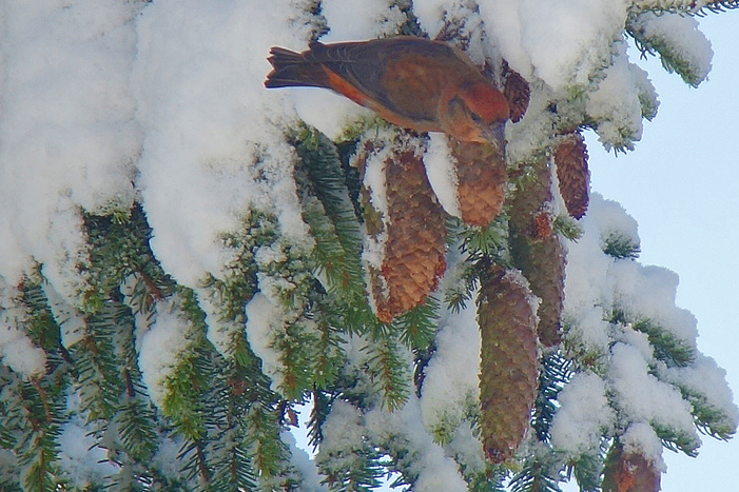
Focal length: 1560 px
Q1. Compared with the red crossbill bird near x=402, y=84, is the cone with snow on it near x=506, y=361 farther from the camera? Reply YES or NO.
A1. YES

Q2. Looking at this photo, is the spot at x=21, y=405 or the spot at x=182, y=177 farther from where the picture was taken?
A2. the spot at x=21, y=405

Q3. Work out how far the spot at x=4, y=198 is from the camera's viewpoint.
A3. 108.6cm

Q4. Can you tell how far the spot at x=32, y=193 is from the camera?
A4. 106.6cm

Q5. How far is the red crossbill bird near x=402, y=84 to the cone with snow on it near x=506, y=361?
A5. 24.8cm

Q6. From the spot at x=182, y=177, how far is the spot at x=4, y=198?
A6. 16.9cm

